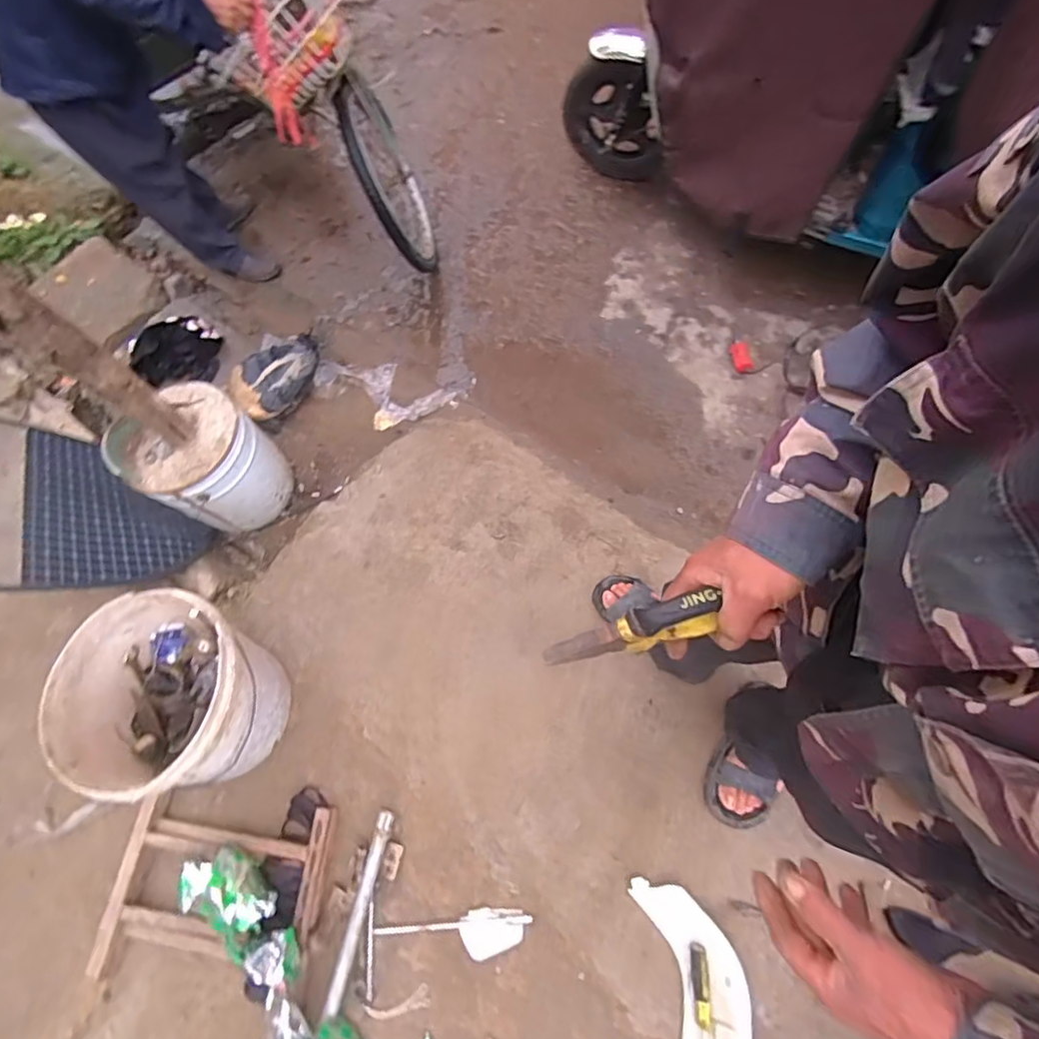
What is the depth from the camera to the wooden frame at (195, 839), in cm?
104.3
